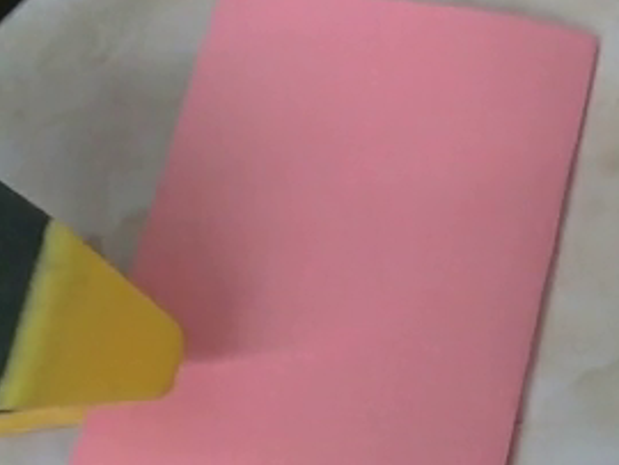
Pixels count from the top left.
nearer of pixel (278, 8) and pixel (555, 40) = Pixel (555, 40)
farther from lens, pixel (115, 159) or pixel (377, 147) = Pixel (115, 159)
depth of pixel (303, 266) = 23 cm
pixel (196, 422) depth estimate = 24 cm
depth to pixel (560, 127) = 21 cm
